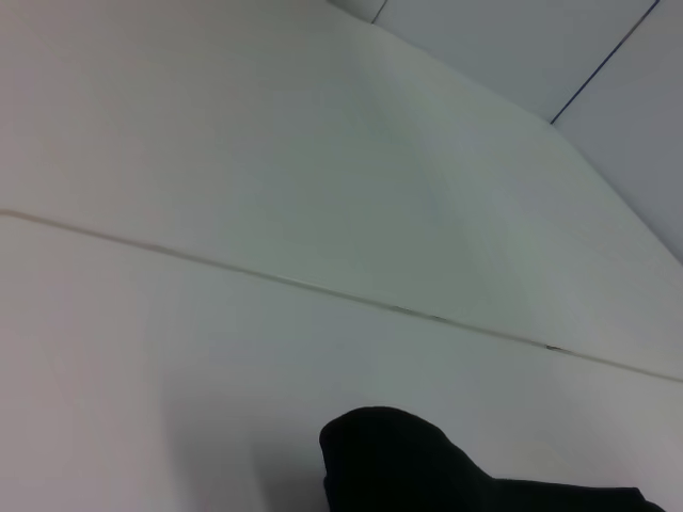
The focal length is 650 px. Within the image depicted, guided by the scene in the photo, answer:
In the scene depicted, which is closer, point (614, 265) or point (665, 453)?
point (665, 453)

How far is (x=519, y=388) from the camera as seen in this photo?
37.2cm

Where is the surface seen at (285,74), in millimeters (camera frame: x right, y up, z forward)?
(-39, 150, 526)

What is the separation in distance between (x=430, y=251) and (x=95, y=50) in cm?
24.1

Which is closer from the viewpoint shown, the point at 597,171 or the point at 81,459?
the point at 81,459

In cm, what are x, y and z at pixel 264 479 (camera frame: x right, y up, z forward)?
(-2.4, -7.6, 22.7)

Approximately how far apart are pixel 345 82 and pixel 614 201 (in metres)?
0.457

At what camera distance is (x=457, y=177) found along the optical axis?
0.577 metres

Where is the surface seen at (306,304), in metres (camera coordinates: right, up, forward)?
(-0.013, -0.022, 0.315)

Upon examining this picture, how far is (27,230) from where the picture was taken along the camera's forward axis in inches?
9.78

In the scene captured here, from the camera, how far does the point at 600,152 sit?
948 millimetres

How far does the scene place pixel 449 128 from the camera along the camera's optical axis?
0.679 metres

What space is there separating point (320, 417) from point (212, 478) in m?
0.060

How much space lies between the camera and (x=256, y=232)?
1.100ft

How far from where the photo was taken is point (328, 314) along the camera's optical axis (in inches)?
12.57

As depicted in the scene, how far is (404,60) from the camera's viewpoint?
31.10 inches

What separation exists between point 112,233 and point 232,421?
9.7cm

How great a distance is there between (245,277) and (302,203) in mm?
96

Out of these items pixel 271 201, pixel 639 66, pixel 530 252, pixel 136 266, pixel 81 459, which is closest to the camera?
pixel 81 459

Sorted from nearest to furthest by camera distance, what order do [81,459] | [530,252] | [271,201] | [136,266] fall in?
[81,459] → [136,266] → [271,201] → [530,252]

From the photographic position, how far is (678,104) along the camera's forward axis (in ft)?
2.842

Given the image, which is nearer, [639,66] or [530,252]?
[530,252]

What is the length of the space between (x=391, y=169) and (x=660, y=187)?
0.530 m
